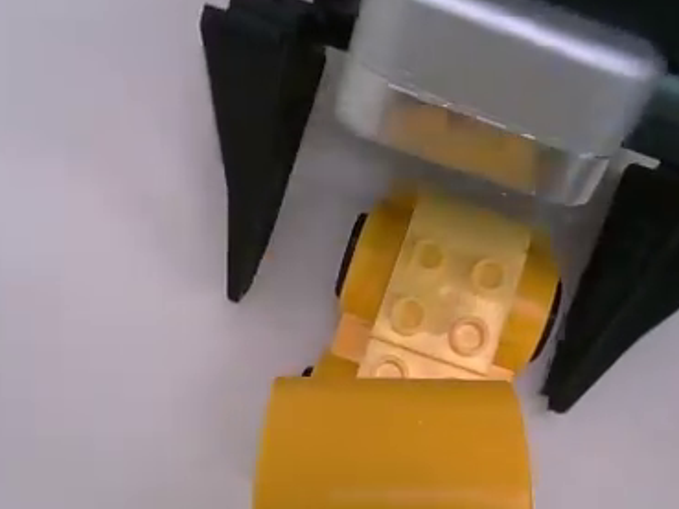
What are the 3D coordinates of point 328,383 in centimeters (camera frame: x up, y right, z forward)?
(-1.7, -0.1, 9.6)

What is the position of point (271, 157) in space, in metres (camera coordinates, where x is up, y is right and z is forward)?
(0.023, -0.016, 0.179)

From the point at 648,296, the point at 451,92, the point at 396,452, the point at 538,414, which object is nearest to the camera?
the point at 396,452

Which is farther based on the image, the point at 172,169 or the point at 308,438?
the point at 172,169

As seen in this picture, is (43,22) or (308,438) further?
(43,22)

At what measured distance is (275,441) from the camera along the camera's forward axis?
0.08 m

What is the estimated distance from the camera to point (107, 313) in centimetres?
22.3

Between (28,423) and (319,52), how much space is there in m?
0.14

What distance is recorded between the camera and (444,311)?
0.590 feet

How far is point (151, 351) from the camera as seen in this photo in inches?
8.66

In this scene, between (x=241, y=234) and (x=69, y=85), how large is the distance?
3.71 inches

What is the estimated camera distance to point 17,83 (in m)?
0.24

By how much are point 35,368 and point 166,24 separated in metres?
0.12

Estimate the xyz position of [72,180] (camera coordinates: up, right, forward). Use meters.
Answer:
(0.023, -0.084, 0.233)

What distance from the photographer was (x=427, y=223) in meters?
0.19

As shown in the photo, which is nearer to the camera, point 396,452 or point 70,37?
point 396,452

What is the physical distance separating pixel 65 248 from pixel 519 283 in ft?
0.46

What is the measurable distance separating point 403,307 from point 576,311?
5.6 centimetres

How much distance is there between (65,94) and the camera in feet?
0.79

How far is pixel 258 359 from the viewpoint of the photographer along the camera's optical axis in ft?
0.72

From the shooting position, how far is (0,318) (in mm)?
223

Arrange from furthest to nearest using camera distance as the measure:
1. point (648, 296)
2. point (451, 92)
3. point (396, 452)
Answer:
point (648, 296), point (451, 92), point (396, 452)

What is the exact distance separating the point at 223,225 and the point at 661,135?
13.0 cm
